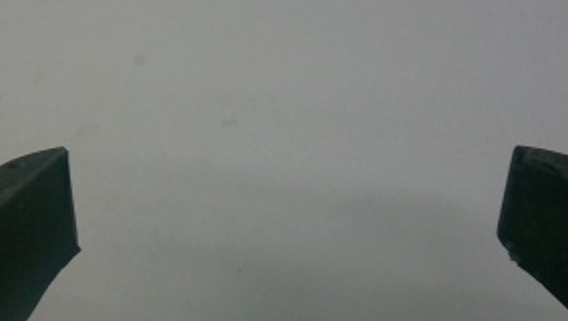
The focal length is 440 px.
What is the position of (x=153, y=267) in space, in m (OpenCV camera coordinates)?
(-0.044, 0.036, 0.146)

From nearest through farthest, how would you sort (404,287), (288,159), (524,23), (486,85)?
1. (404,287)
2. (288,159)
3. (486,85)
4. (524,23)

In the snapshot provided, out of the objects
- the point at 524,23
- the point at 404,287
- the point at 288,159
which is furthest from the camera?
the point at 524,23

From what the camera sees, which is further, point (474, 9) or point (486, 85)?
point (474, 9)

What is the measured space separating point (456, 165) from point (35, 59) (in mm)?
196

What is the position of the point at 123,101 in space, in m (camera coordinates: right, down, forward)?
(-0.071, -0.026, 0.186)

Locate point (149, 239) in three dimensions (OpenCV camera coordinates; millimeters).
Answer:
(-47, 28, 151)

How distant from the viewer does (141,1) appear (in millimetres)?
228

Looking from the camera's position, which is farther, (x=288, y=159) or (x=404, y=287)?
(x=288, y=159)

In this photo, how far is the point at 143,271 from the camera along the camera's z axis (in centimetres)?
14.5

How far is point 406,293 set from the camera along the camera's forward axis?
14.2cm

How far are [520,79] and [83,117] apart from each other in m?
0.188

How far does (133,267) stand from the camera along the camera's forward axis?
0.477 ft

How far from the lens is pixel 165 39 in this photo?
210 mm

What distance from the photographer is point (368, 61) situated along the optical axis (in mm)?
199

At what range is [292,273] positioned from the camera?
0.478 feet

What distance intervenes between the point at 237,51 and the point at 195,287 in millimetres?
112

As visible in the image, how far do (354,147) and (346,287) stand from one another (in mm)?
55

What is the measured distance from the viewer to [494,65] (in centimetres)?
19.7

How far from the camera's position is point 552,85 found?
190 mm

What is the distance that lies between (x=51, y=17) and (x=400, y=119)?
0.187 m

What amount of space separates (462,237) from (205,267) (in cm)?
8.6
